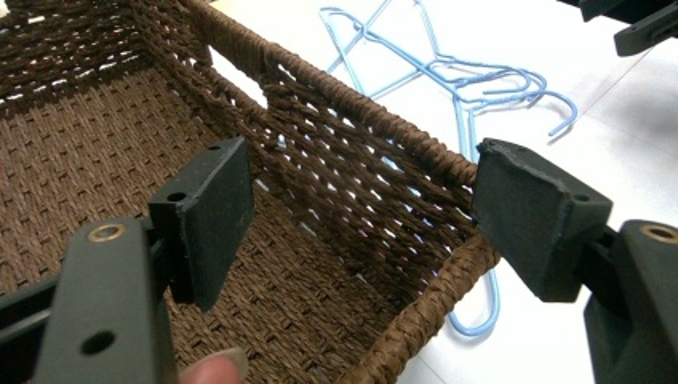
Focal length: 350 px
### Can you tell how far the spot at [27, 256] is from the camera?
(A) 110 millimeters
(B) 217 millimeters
B

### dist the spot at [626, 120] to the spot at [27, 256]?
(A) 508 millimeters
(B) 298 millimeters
A

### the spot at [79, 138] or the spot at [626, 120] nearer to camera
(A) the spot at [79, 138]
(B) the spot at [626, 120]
A

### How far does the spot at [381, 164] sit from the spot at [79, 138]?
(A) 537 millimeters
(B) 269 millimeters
B

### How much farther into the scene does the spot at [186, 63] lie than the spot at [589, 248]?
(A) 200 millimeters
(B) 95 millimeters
A

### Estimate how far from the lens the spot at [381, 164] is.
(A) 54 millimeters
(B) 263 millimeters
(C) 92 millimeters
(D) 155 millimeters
D

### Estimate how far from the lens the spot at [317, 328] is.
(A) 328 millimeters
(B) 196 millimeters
B

